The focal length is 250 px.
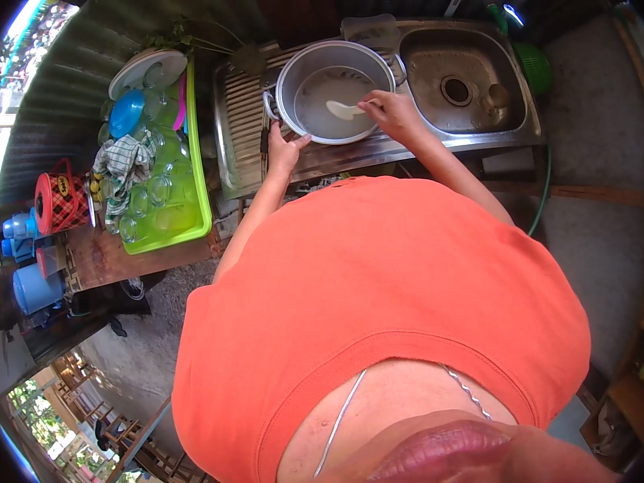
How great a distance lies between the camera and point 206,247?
0.59m

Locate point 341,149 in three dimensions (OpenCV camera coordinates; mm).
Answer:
(48, -229, 586)

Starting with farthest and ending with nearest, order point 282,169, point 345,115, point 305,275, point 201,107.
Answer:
point 201,107, point 345,115, point 282,169, point 305,275

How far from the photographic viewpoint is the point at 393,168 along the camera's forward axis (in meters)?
0.98

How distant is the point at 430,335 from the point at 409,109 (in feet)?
1.11

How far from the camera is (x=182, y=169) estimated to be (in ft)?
1.85

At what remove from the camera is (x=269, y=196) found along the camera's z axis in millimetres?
401

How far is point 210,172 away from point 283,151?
0.66 m

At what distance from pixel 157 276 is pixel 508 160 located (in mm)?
2144

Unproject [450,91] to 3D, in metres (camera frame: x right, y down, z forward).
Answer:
(0.403, -0.471, 0.599)

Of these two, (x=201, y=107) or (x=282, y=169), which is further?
(x=201, y=107)

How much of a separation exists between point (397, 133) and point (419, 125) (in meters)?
0.04

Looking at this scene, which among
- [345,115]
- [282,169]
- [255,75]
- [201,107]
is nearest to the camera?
[282,169]

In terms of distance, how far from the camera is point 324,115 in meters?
0.54

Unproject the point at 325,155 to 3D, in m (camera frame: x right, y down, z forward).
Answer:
(0.009, -0.219, 0.606)

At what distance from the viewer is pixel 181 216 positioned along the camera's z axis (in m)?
0.53

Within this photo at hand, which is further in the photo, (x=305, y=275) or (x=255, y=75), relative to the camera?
(x=255, y=75)

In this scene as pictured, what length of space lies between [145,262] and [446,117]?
41.69 inches

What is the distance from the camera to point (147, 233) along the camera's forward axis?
0.56 m

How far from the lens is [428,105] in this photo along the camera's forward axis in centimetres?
62.7

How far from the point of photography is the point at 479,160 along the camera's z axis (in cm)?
114.1

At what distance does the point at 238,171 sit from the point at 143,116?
0.977 ft
